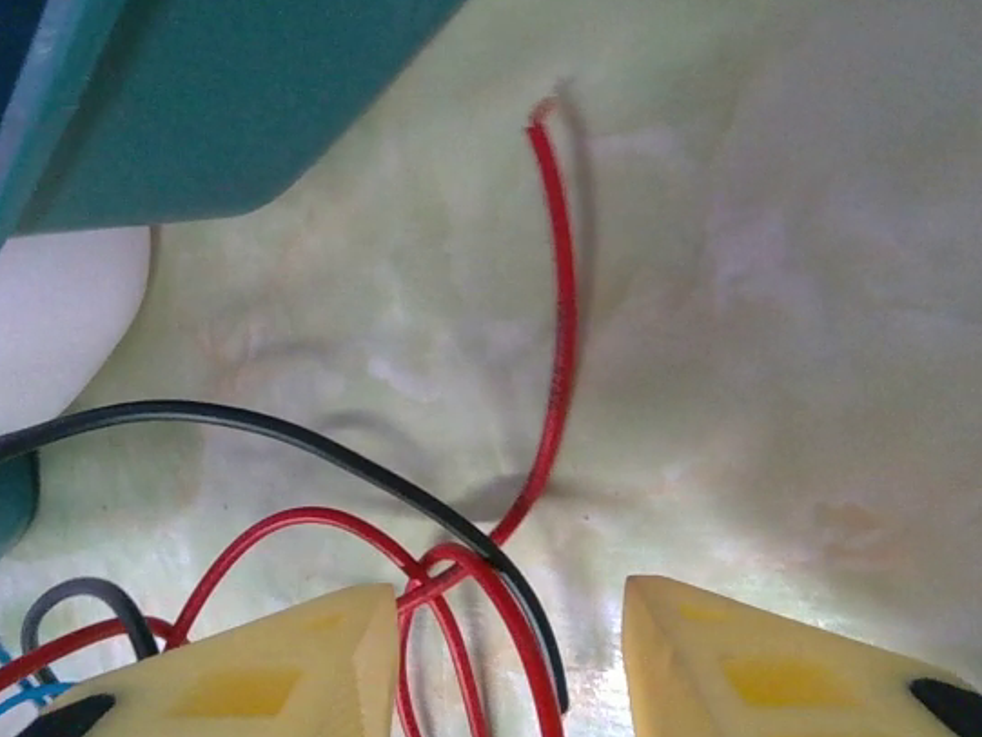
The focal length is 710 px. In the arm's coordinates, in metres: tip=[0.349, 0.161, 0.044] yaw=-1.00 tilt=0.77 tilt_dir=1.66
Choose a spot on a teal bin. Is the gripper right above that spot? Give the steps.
Teal bin: at (158, 80)
Where the gripper would land: (630, 542)
Gap right in the image: about -0.036 m
Gap up in the image: about 0.071 m
Image right, in the arm's axes = (cos(yaw), sin(yaw)) = (cos(-1.00), sin(-1.00)) = (0.540, -0.841)
Image up, in the arm's axes = (-sin(yaw), cos(yaw)) = (0.841, 0.540)
Move = gap right * image right + gap up * image up = -0.036 * (0.540, -0.841) + 0.071 * (0.841, 0.540) = (0.040, 0.069) m
Goal = tip + move = (0.349, 0.161) + (0.040, 0.069) = (0.389, 0.230) m
Distance to move = sqrt(0.040^2 + 0.069^2) = 0.080 m
Lined up (within 0.02 m)? 0.080 >= 0.02, so no
